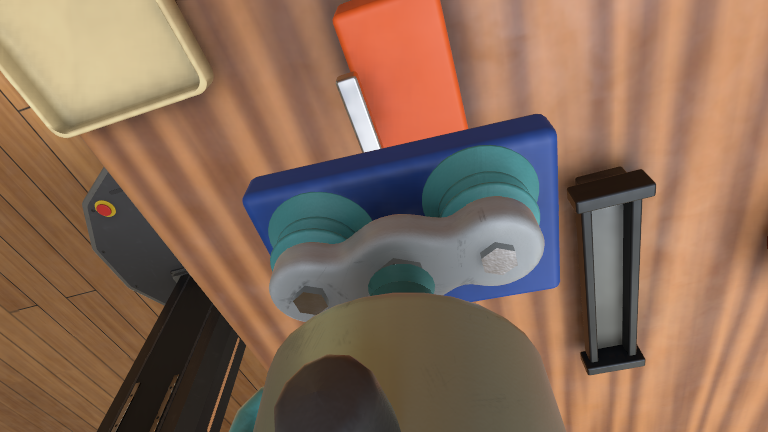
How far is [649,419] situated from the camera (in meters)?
0.546

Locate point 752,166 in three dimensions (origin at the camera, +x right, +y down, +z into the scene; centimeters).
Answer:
(28.2, -3.8, 33.2)

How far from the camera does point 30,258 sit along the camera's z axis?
58.05 inches

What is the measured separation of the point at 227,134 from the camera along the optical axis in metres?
0.316

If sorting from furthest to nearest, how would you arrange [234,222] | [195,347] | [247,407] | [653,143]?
[195,347], [234,222], [653,143], [247,407]

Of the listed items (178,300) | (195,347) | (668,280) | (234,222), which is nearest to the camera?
(234,222)

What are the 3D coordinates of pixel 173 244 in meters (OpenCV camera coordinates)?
(-0.184, 0.025, 0.378)

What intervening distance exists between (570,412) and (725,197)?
1.057 ft

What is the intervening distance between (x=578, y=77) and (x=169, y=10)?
0.260m

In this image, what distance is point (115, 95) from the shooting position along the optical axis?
29.5 cm

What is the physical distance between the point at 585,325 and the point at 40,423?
266.6cm

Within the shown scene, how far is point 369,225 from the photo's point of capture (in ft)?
0.352

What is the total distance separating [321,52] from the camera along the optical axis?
0.282 m

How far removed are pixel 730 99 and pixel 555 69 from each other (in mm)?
128

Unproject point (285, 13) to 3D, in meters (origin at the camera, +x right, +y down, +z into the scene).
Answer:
(-0.061, -0.125, 0.268)

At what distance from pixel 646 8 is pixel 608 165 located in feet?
0.363

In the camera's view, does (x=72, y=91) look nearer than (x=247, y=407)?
No

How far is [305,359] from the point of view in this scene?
65 mm

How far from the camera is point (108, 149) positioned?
324 mm

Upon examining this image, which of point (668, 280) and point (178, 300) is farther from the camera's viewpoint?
point (178, 300)

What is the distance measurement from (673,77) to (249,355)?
180.1 centimetres

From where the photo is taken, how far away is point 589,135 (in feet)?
1.039

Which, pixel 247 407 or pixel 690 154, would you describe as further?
pixel 690 154
